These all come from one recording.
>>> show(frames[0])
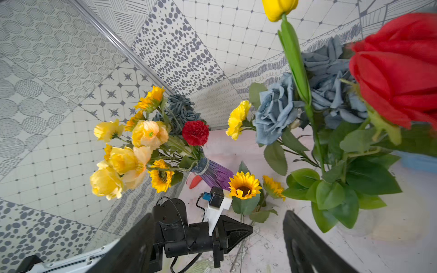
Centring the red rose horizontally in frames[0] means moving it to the left.
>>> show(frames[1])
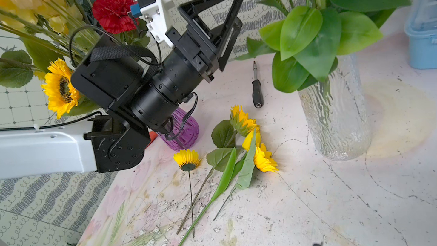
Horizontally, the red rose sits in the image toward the left.
